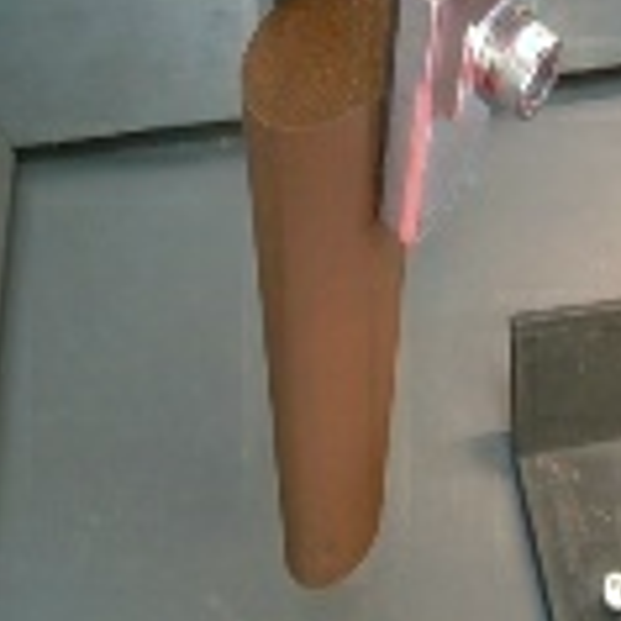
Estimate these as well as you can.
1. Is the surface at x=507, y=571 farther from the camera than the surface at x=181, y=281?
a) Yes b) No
b
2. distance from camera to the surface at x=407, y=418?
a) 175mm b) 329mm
b
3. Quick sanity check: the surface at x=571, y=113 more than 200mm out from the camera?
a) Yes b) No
a
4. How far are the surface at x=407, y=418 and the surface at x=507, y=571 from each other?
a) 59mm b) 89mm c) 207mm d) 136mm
a
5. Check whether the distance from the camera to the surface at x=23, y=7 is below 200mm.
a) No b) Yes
a
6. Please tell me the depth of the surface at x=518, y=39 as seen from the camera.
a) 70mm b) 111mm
b
